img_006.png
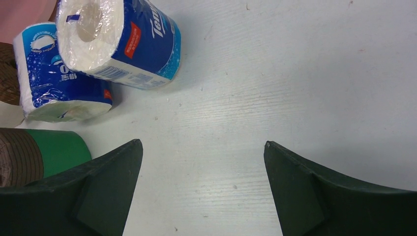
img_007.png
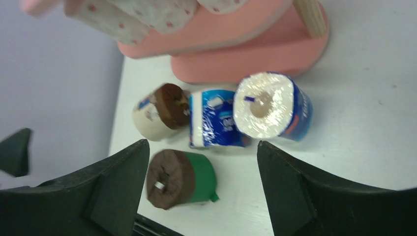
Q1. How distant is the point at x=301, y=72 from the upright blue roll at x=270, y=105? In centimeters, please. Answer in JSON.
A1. {"estimate_cm": 12.8}

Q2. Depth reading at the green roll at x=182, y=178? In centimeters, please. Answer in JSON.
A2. {"estimate_cm": 39.4}

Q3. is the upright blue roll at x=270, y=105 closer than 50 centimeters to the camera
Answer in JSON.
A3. {"estimate": true}

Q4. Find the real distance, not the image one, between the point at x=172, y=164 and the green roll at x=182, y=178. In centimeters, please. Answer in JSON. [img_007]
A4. {"estimate_cm": 3.8}

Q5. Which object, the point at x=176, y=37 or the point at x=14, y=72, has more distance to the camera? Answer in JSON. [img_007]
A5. {"estimate": "point at x=14, y=72"}

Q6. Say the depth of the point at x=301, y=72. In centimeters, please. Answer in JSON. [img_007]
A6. {"estimate_cm": 39.2}

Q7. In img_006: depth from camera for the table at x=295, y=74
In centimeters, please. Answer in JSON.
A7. {"estimate_cm": 24.1}

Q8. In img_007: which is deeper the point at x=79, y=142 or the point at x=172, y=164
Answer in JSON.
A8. {"estimate": "point at x=79, y=142"}

